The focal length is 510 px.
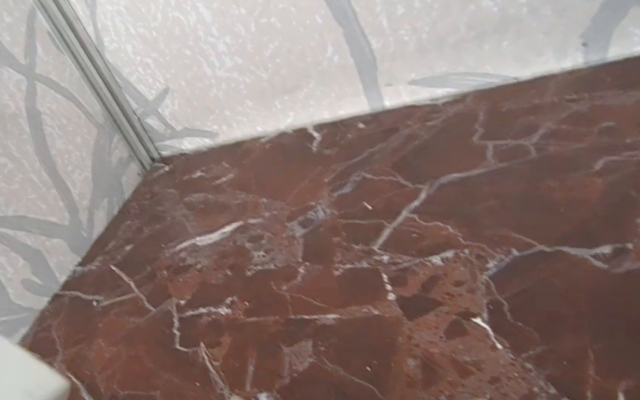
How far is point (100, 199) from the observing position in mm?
760

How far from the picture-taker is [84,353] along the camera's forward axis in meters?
0.49

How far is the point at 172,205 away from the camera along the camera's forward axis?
0.67 m

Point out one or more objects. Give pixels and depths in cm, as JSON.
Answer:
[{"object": "red-brown marble table", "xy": [626, 265], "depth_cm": 38.2}]

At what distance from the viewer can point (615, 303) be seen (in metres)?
0.36

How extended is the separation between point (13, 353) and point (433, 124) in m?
0.52

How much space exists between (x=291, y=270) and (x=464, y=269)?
14.0 centimetres

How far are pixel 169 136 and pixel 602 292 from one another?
621 mm

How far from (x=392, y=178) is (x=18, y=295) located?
508 millimetres

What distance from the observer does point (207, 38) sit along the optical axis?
0.68 metres

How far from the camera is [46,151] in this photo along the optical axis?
2.229ft

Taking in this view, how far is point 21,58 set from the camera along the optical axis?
25.66 inches

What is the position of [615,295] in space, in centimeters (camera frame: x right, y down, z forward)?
(16.4, 5.3, 36.8)

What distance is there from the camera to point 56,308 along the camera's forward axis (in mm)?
579

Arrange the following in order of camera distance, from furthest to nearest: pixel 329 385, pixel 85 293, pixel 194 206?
1. pixel 194 206
2. pixel 85 293
3. pixel 329 385

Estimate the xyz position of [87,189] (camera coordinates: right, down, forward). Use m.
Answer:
(-0.364, -0.016, 0.741)

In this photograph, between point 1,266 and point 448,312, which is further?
point 1,266

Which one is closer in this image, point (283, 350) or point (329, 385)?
point (329, 385)
